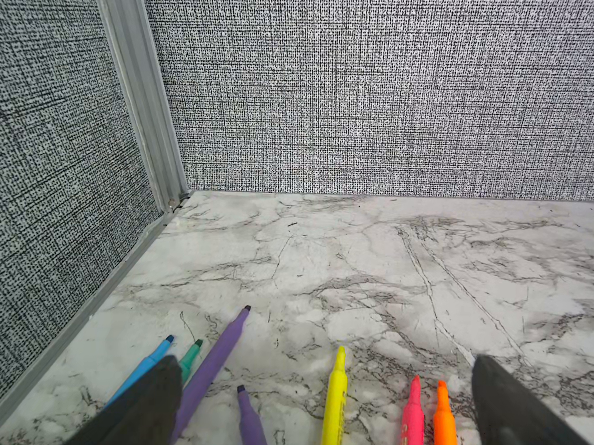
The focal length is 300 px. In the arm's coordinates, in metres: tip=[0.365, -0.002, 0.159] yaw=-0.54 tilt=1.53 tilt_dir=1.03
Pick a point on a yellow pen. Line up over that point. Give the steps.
Yellow pen: pixel (335, 403)
Spot straight below the gripper: below the image
Error right in the image ≈ 0.012 m
Error up in the image ≈ 0.066 m
Image right, in the arm's axes = (cos(yaw), sin(yaw)) = (cos(-0.54), sin(-0.54)) = (0.858, -0.514)
Image up, in the arm's axes = (-sin(yaw), cos(yaw)) = (0.514, 0.858)
Move = error right * image right + error up * image up = 0.012 * (0.858, -0.514) + 0.066 * (0.514, 0.858) = (0.044, 0.050) m
Goal = tip + move = (0.365, -0.002) + (0.044, 0.050) = (0.409, 0.048) m
Distance to move = sqrt(0.044^2 + 0.050^2) = 0.067 m
Lined up before moving (within 0.02 m)? 0.067 >= 0.02, so no
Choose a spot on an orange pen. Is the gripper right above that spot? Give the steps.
Orange pen: pixel (445, 423)
Spot straight below the gripper: below the image
Error right in the image ≈ 0.089 m
Error up in the image ≈ 0.056 m
Image right, in the arm's axes = (cos(yaw), sin(yaw)) = (cos(-0.54), sin(-0.54)) = (0.858, -0.514)
Image up, in the arm's axes = (-sin(yaw), cos(yaw)) = (0.514, 0.858)
Move = error right * image right + error up * image up = 0.089 * (0.858, -0.514) + 0.056 * (0.514, 0.858) = (0.105, 0.002) m
Goal = tip + move = (0.365, -0.002) + (0.105, 0.002) = (0.470, 0.000) m
Distance to move = sqrt(0.105^2 + 0.002^2) = 0.105 m
Lined up (within 0.02 m)? 0.105 >= 0.02, so no
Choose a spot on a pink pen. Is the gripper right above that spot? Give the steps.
Pink pen: pixel (412, 418)
Spot straight below the gripper: below the image
Error right in the image ≈ 0.067 m
Error up in the image ≈ 0.059 m
Image right, in the arm's axes = (cos(yaw), sin(yaw)) = (cos(-0.54), sin(-0.54)) = (0.858, -0.514)
Image up, in the arm's axes = (-sin(yaw), cos(yaw)) = (0.514, 0.858)
Move = error right * image right + error up * image up = 0.067 * (0.858, -0.514) + 0.059 * (0.514, 0.858) = (0.088, 0.016) m
Goal = tip + move = (0.365, -0.002) + (0.088, 0.016) = (0.453, 0.014) m
Distance to move = sqrt(0.088^2 + 0.016^2) = 0.089 m
Lined up (within 0.02 m)? 0.089 >= 0.02, so no
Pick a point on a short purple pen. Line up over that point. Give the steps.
Short purple pen: pixel (251, 423)
Spot straight below the gripper: below the image
Error right in the image ≈ -0.048 m
Error up in the image ≈ 0.057 m
Image right, in the arm's axes = (cos(yaw), sin(yaw)) = (cos(-0.54), sin(-0.54)) = (0.858, -0.514)
Image up, in the arm's axes = (-sin(yaw), cos(yaw)) = (0.514, 0.858)
Move = error right * image right + error up * image up = -0.048 * (0.858, -0.514) + 0.057 * (0.514, 0.858) = (-0.012, 0.074) m
Goal = tip + move = (0.365, -0.002) + (-0.012, 0.074) = (0.353, 0.072) m
Distance to move = sqrt((-0.012)^2 + 0.074^2) = 0.075 m
Lined up before moving (within 0.02 m)? 0.075 >= 0.02, so no
